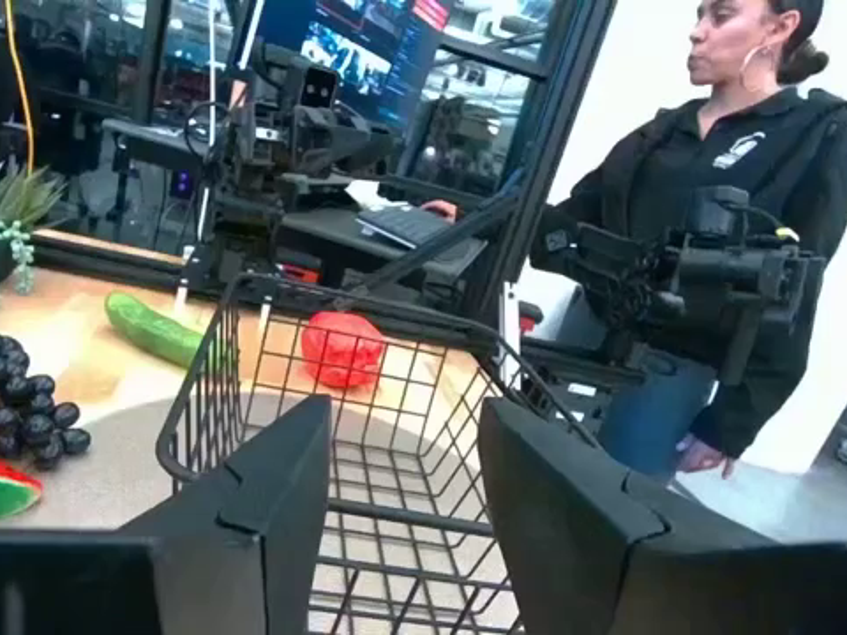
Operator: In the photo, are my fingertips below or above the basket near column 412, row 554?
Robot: above
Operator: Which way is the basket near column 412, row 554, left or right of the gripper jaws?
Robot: right
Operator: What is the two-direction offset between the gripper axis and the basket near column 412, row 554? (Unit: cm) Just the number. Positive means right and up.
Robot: (2.7, -22.8)
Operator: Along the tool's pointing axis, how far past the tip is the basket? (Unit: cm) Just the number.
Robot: 21.8
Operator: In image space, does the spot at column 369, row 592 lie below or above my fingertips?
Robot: below
